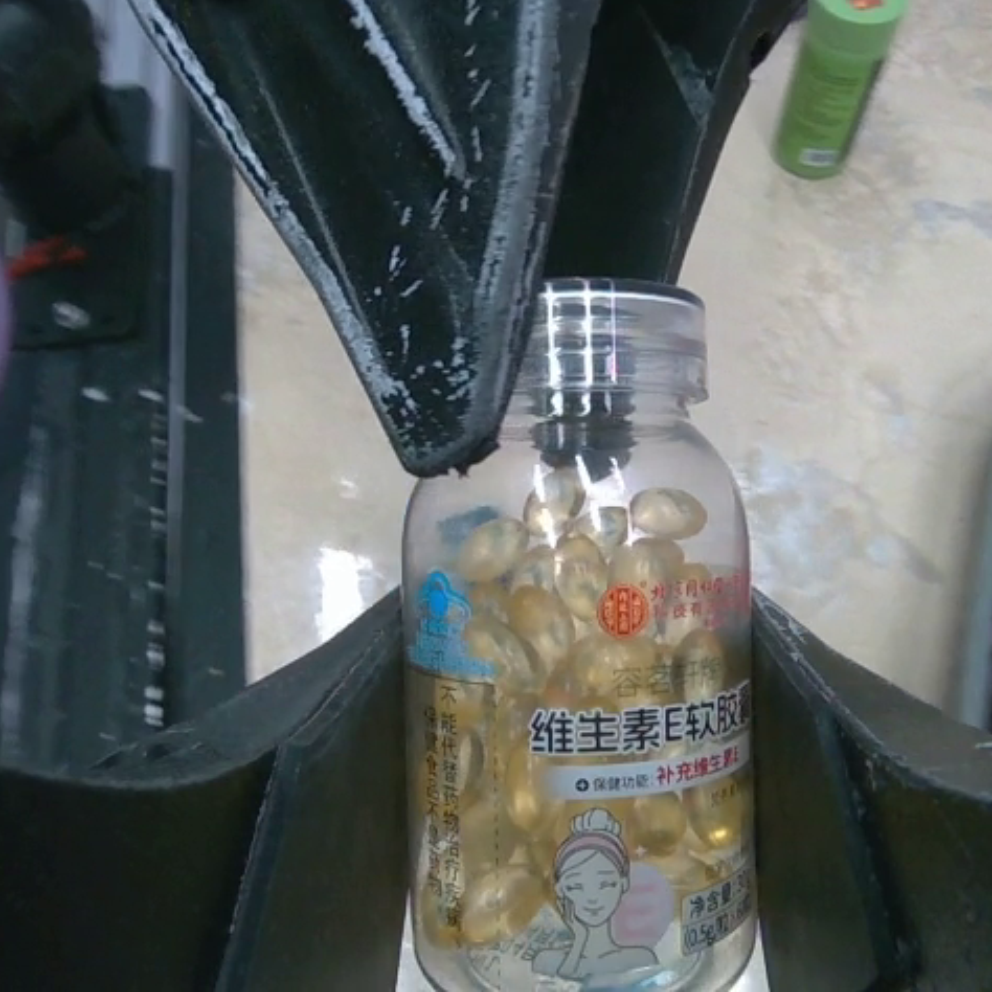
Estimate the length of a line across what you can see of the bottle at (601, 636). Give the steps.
True span ≈ 4.7 cm
Endpoints: (407, 640), (748, 634)
Span in pixels = √((748 − 407)² + (640 − 634)²) = 341 px
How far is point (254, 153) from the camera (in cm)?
9.9
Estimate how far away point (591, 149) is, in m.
0.130
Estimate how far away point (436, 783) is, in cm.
10.4
